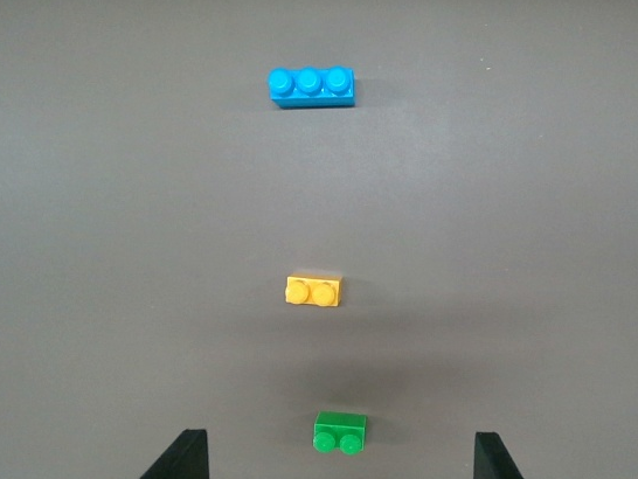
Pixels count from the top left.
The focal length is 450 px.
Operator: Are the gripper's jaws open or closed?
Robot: Open, with a gap between them.
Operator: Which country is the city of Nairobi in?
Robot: Nairobi is in Kenya.
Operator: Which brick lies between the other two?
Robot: The yellow-orange brick lies between the blue brick and the green brick.
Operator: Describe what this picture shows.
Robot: Three toy building bricks lie spaced apart on a plain grey surface, with two dark gripper tips showing at the bottom edge.
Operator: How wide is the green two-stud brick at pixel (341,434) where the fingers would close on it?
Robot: About 4.5 cm across.
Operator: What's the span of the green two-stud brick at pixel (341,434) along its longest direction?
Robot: 6.5 cm.
